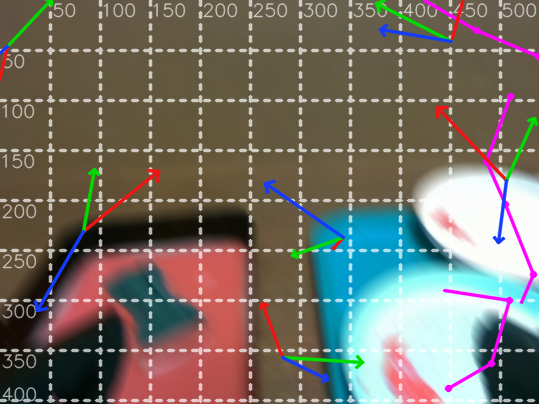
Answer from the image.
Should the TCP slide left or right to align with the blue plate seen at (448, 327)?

right

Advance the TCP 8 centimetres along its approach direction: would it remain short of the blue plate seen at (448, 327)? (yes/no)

yes

